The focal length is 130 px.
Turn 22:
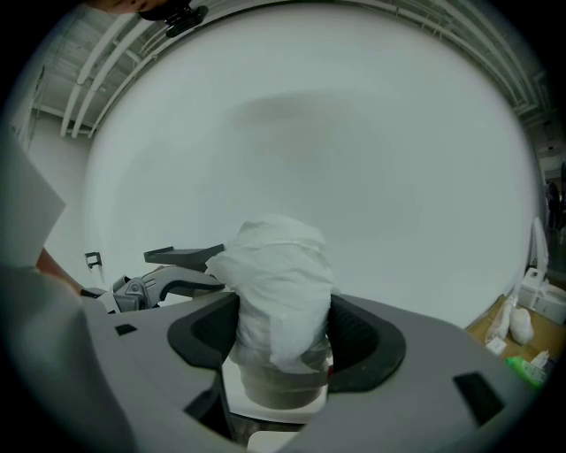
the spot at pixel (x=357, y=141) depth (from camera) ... 8.7 inches
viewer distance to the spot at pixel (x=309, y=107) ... 9.0 inches
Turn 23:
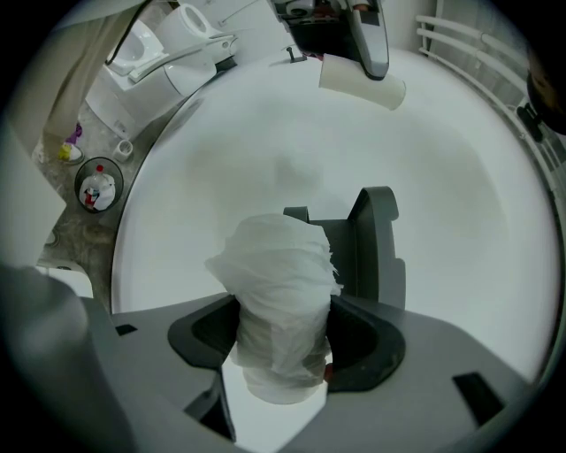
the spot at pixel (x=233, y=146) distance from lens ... 10.7 inches
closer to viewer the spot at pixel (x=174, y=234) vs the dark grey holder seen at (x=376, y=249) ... the dark grey holder seen at (x=376, y=249)
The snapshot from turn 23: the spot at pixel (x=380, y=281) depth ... 2.8 inches
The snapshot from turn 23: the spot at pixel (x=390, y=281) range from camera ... 2.7 inches
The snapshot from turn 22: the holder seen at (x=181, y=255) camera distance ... 7.3 inches
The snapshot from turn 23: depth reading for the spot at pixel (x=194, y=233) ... 9.3 inches
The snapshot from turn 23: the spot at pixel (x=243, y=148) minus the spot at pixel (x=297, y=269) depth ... 7.3 inches
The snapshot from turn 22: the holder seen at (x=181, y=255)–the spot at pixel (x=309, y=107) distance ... 14.7 inches
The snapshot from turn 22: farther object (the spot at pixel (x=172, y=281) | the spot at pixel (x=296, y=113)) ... the spot at pixel (x=296, y=113)
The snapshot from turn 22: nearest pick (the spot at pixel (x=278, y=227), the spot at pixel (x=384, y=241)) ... the spot at pixel (x=278, y=227)
